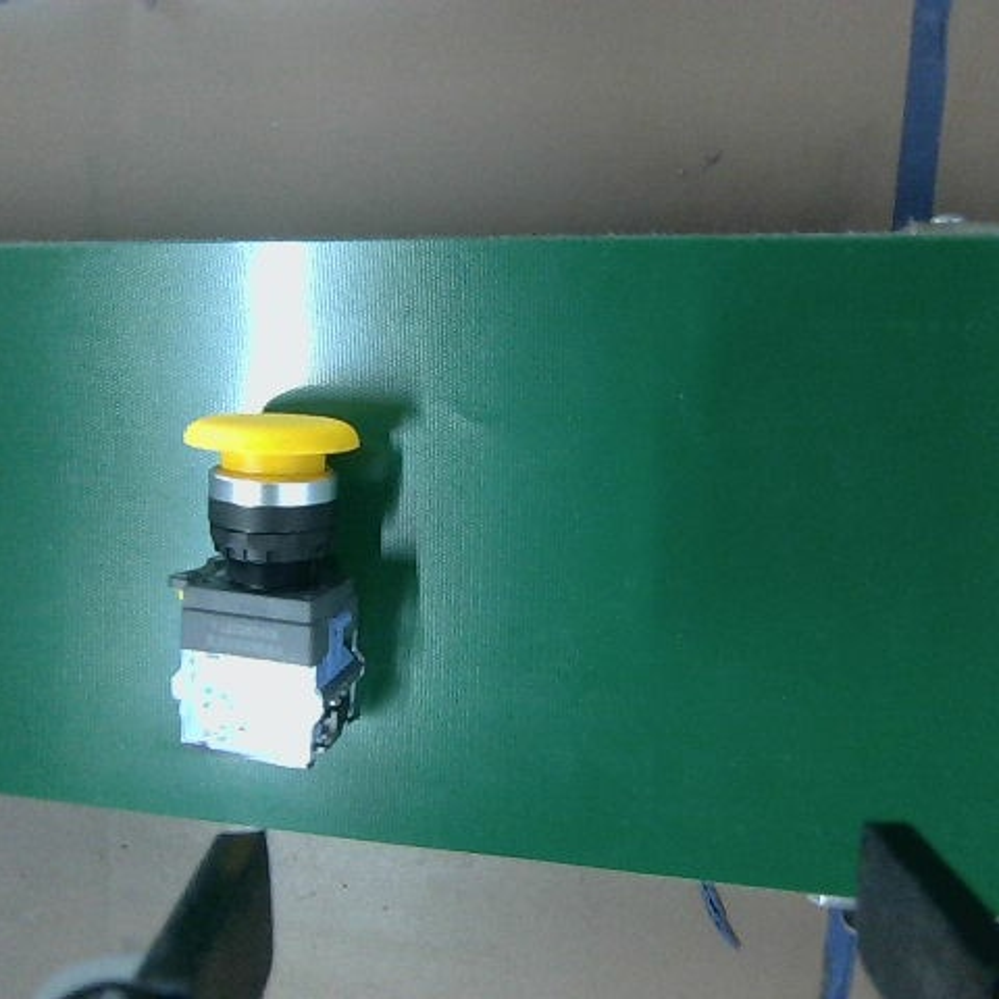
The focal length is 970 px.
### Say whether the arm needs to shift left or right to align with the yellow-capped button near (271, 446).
Left

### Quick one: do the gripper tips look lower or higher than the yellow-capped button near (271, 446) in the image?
Lower

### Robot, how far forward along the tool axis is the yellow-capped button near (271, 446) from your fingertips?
Around 6.0 cm

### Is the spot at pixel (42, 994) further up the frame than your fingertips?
No

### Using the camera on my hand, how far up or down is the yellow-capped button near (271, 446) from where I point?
Up: 6.3 cm

